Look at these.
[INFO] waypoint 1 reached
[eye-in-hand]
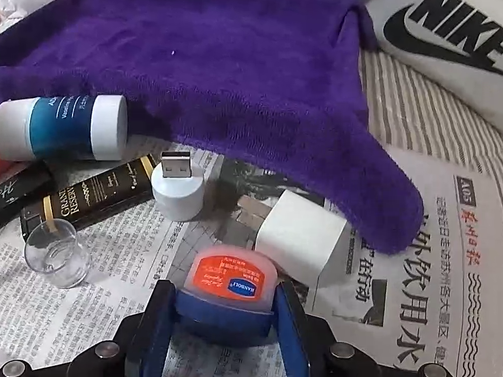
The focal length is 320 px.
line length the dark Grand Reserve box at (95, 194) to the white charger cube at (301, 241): 0.097 m.
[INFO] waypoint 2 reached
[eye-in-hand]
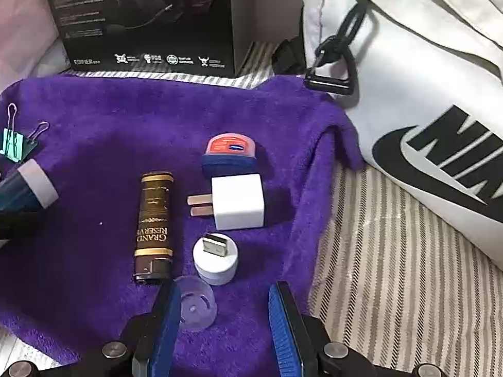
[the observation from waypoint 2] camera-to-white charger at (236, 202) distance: 0.176 m.
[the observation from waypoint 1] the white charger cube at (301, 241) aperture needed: 0.028 m.
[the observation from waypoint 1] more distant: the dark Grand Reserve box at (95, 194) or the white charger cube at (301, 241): The dark Grand Reserve box.
